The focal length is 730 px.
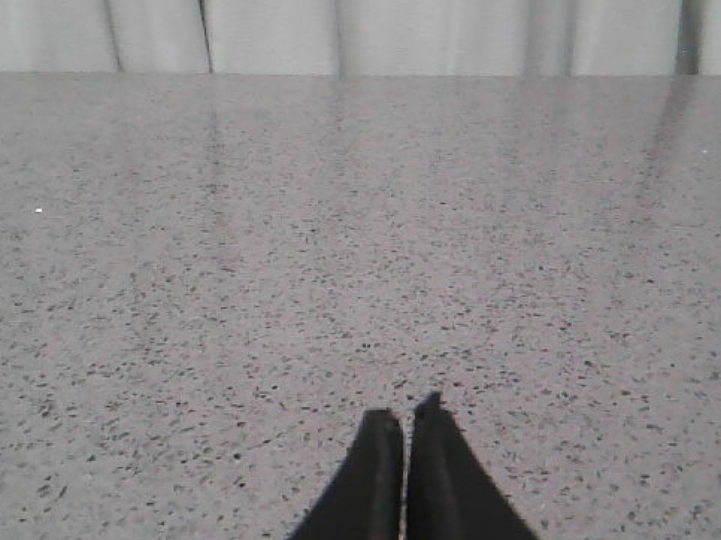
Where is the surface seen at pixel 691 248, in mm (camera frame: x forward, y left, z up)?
(334, -154, 10)

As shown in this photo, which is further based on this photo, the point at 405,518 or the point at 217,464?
the point at 217,464

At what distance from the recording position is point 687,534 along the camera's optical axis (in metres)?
0.191

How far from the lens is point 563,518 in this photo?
0.646ft

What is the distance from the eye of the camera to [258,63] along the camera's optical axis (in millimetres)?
602

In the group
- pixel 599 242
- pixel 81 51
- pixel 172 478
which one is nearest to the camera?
pixel 172 478

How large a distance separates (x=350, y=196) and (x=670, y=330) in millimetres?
180

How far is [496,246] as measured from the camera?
0.337 metres

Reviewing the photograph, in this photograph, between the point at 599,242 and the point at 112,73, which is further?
the point at 112,73

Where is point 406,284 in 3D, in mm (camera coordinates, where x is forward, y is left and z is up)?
(307, -19, -6)

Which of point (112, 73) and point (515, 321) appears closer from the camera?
point (515, 321)

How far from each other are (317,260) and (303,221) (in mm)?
41

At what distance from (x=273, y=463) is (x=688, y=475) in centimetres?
12.0

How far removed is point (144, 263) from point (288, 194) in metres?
0.094

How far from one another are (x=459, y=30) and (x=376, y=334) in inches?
15.50

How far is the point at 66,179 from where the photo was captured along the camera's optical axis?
1.343 ft

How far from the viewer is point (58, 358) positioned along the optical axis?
0.868 ft

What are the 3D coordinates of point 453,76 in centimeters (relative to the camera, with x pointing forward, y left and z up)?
(60.6, -7.7, 16.1)

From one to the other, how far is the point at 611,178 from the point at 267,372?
0.249 metres

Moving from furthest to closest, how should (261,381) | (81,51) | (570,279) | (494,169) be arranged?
(81,51), (494,169), (570,279), (261,381)

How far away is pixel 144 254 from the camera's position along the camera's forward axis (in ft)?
1.089

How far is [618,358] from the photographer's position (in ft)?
0.851

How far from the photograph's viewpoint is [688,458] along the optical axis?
0.706 ft
